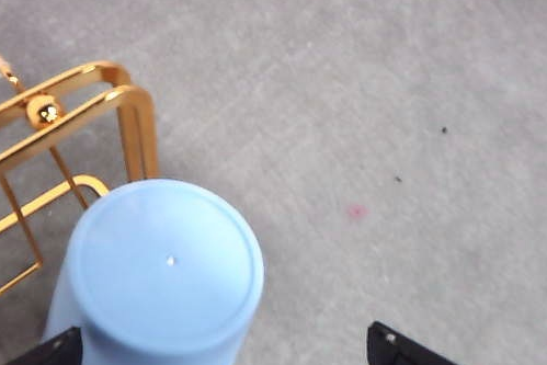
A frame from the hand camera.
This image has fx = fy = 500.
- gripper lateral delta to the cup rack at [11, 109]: Left: 5.3 centimeters.
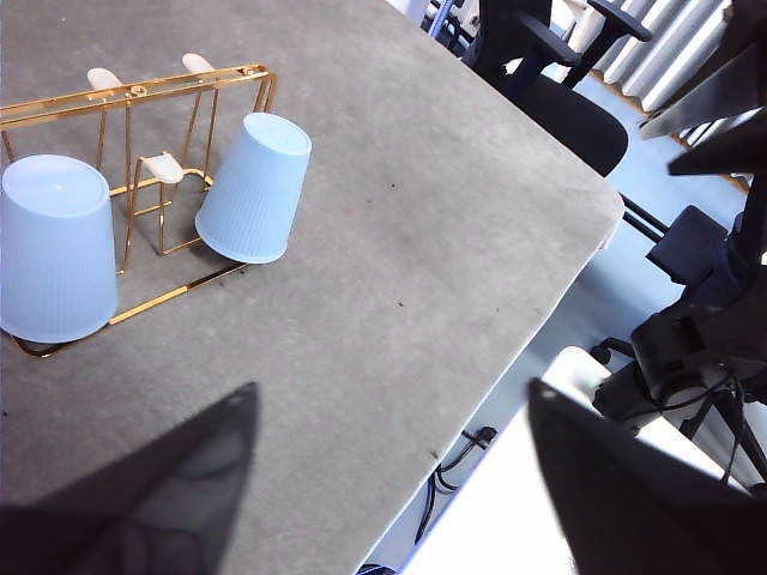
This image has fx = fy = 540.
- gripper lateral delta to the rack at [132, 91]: Left: 17.2 centimeters.
